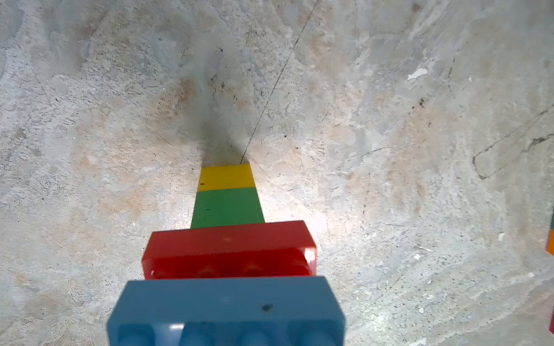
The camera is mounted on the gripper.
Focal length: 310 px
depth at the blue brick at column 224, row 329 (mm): 78
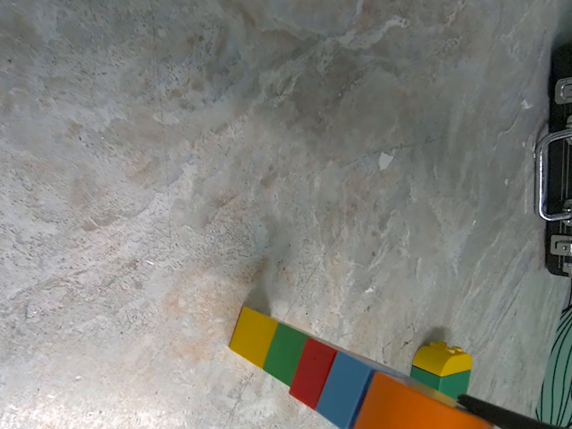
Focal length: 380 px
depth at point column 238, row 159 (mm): 272
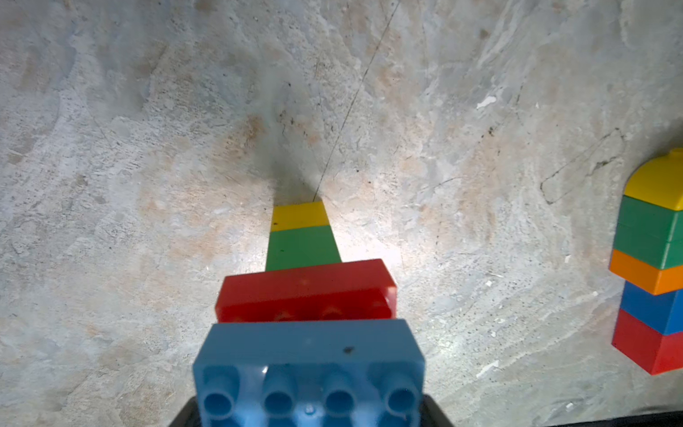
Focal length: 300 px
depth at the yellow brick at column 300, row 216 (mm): 172
